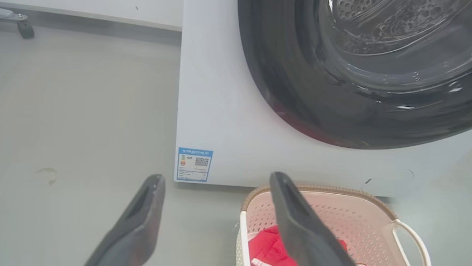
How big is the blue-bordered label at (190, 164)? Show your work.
Actual size ≈ 6.6 cm
Opposite edges: (178, 163), (209, 167)
Size in the image = sqrt((209 - 178)^2 + (167 - 163)^2) = 31 px
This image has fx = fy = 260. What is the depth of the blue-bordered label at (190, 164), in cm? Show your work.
Distance = focal length * actual size / size in the image = 260 * 6.6 / 31 = 55.4 cm
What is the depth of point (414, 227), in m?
0.66
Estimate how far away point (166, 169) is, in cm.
64.2
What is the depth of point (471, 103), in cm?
33.8
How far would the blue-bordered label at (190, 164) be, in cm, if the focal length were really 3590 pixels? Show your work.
Distance = focal length * actual size / size in the image = 3590 * 6.6 / 31 = 764.3 cm
